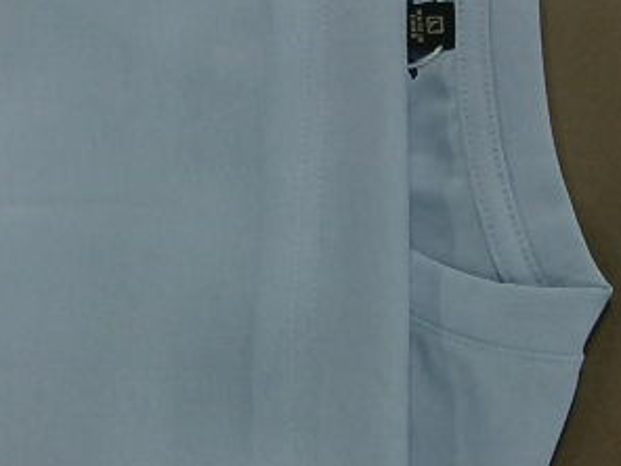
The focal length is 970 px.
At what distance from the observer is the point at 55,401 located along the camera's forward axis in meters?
0.314

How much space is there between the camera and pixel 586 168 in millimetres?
259

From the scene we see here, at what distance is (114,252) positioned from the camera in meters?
0.316

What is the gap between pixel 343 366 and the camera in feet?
0.902

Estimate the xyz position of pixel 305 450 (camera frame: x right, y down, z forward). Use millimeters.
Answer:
(-1, 60, 275)

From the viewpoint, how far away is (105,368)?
30.9 centimetres

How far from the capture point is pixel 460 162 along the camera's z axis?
27.4 centimetres

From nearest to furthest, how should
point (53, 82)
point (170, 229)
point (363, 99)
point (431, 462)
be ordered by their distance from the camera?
1. point (431, 462)
2. point (363, 99)
3. point (170, 229)
4. point (53, 82)

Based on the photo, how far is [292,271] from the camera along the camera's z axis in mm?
288

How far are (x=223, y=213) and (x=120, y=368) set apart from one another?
5.7cm

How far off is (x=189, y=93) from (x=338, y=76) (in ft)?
0.176

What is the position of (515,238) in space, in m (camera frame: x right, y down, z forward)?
(0.056, 0.001, 0.263)

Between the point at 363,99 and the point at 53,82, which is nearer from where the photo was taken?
the point at 363,99

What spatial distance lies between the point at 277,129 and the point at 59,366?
103mm

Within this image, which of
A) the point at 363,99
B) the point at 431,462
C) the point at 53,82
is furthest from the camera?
the point at 53,82

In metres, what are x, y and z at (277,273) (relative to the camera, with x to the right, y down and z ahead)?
(-0.010, 0.012, 0.289)

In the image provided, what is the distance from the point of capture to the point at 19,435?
31.7cm

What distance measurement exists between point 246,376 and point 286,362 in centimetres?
1.5

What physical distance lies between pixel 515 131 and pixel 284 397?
3.92 inches

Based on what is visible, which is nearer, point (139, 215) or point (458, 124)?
point (458, 124)

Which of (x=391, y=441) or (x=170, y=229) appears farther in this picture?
(x=170, y=229)

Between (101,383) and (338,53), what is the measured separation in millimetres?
126

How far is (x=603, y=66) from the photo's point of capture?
0.262 m
